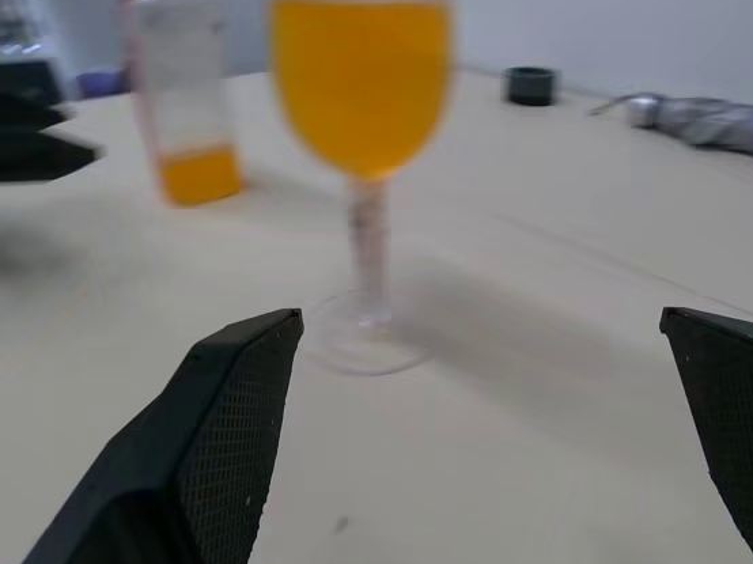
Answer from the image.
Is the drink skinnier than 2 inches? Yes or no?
Yes.

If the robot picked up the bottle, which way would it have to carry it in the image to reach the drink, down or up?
down

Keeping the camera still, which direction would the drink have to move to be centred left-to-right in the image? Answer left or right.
right

